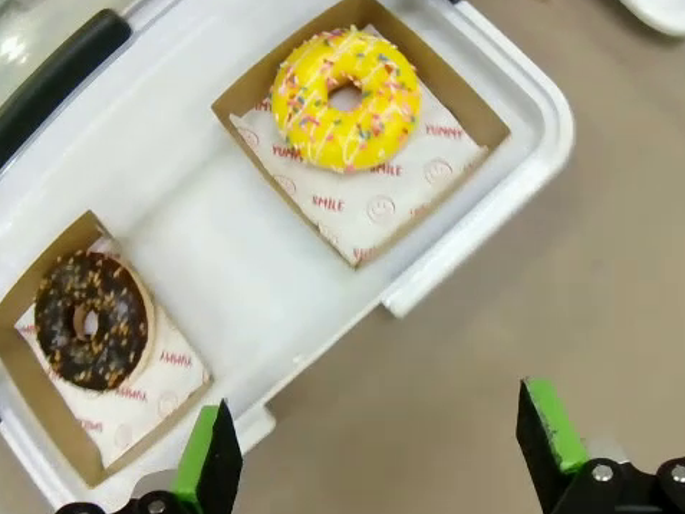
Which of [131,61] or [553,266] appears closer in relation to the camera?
[553,266]

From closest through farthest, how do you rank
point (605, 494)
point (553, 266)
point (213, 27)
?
point (605, 494)
point (553, 266)
point (213, 27)

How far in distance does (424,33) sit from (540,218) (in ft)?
0.497

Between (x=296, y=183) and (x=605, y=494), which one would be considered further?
(x=296, y=183)

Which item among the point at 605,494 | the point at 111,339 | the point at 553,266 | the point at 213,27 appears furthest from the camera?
the point at 213,27

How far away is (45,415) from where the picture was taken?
12.21 inches

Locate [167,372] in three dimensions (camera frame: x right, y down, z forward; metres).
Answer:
(-0.116, 0.077, 0.327)

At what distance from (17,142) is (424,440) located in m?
0.285

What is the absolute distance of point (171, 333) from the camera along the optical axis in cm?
32.7

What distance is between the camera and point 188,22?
35.5cm

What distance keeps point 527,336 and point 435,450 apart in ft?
0.315

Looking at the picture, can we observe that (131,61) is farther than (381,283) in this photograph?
Yes

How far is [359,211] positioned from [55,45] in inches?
8.43

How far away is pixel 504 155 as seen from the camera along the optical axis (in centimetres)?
32.3

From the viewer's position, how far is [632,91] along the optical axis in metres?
0.332

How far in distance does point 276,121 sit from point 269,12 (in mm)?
90

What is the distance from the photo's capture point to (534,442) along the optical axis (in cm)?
11.8

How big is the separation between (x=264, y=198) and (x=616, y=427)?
0.289 meters

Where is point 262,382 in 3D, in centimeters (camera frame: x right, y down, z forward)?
(-5.1, 7.9, 31.8)

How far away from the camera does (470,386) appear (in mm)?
324

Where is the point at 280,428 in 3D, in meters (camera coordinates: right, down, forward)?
(-0.041, 0.113, 0.329)

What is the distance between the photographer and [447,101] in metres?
0.328

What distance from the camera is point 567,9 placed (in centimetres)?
34.0
